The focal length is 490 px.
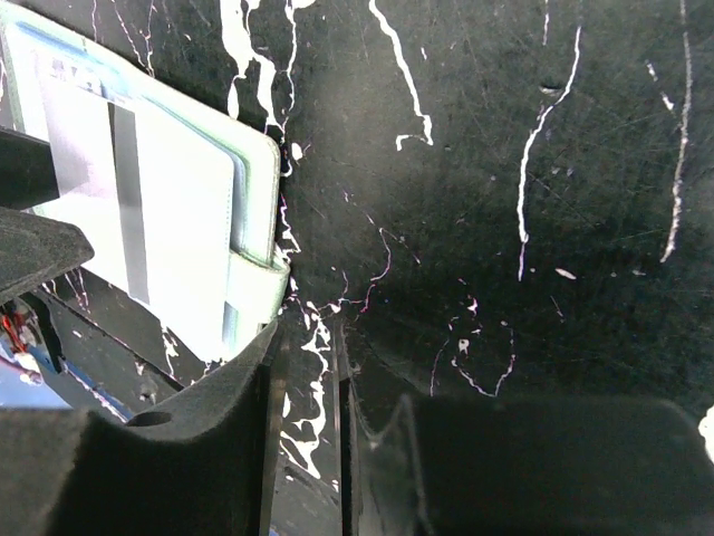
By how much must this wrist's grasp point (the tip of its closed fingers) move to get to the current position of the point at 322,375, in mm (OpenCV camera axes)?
(2, 21, 31)

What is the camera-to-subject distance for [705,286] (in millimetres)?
97

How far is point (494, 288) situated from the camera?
0.124m

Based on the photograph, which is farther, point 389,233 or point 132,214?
point 132,214

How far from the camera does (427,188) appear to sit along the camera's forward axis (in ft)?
0.402

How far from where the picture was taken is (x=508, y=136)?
0.349 feet

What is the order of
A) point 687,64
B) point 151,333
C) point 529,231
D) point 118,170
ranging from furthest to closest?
point 151,333, point 118,170, point 529,231, point 687,64

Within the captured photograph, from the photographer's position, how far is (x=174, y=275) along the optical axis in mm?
186

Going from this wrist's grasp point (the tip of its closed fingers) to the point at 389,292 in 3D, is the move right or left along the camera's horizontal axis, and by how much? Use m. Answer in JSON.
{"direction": "right", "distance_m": 0.025}

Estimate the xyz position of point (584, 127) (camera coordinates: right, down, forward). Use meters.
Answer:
(0.045, -0.028, 0.097)

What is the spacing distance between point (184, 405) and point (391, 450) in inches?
1.89

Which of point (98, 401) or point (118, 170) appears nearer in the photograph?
point (118, 170)

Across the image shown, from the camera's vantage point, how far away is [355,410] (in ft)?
0.261

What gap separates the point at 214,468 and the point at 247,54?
11.5cm

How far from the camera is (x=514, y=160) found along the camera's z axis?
0.353ft

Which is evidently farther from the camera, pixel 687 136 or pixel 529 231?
pixel 529 231

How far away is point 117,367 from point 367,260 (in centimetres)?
23.7

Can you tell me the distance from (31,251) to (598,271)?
15.5 cm

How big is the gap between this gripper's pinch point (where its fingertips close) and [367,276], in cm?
2.5

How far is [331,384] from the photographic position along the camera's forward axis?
0.178m

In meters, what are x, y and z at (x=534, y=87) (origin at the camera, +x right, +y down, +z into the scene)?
(0.036, -0.036, 0.099)

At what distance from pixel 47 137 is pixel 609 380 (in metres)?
0.230

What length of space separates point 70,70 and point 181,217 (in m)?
0.078

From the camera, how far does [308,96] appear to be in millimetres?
131

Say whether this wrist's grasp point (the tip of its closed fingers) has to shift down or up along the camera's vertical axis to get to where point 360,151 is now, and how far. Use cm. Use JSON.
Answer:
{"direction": "up", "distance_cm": 5.0}

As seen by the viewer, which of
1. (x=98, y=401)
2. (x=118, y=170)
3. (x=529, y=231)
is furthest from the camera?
(x=98, y=401)

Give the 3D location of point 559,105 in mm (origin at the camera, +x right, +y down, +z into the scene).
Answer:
(40, -32, 98)
